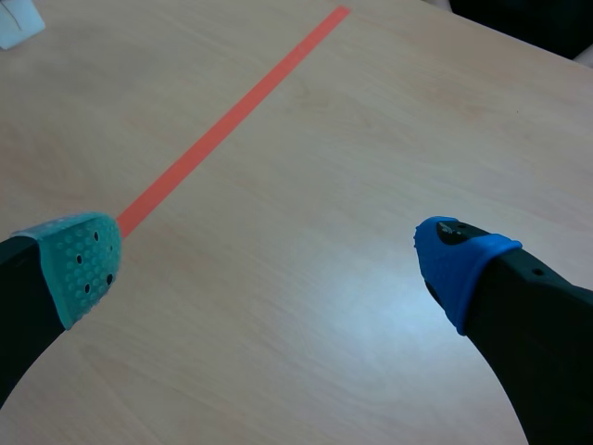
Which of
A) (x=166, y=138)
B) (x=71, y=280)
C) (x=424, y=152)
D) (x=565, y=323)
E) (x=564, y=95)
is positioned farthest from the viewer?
(x=564, y=95)

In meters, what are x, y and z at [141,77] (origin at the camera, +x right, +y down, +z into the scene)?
(-0.187, -0.167, 0.417)

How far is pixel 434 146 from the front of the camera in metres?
0.411

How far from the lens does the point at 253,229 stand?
0.334m

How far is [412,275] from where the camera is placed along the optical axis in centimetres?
32.8

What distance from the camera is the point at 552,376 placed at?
2.66 inches

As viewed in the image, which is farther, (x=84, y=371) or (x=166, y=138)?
(x=166, y=138)

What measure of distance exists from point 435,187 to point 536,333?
1.083ft

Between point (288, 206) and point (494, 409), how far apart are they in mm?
240

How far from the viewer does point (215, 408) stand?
258mm

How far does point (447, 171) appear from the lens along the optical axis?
1.295ft

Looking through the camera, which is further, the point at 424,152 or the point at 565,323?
the point at 424,152

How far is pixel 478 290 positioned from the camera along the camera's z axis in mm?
88

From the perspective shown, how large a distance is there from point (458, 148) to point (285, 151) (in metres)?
0.199

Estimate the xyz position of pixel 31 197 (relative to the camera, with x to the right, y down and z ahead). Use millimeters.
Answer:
(-246, -21, 325)

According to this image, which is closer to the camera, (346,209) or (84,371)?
(84,371)

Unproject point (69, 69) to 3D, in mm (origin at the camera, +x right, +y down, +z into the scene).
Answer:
(-267, -173, 411)

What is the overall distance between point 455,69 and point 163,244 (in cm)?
43.7

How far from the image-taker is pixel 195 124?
390 millimetres

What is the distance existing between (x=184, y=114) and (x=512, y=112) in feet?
1.320

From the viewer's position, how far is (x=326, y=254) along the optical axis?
32.9 cm

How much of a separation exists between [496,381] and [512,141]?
11.17 inches

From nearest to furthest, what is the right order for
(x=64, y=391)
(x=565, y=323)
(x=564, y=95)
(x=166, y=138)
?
(x=565, y=323) < (x=64, y=391) < (x=166, y=138) < (x=564, y=95)
